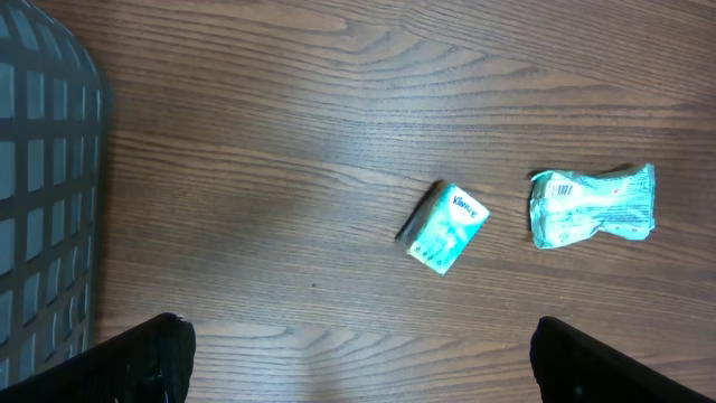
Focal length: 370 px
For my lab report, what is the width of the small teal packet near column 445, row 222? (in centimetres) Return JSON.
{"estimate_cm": 7.4}
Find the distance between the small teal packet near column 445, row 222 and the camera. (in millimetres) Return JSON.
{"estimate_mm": 324}
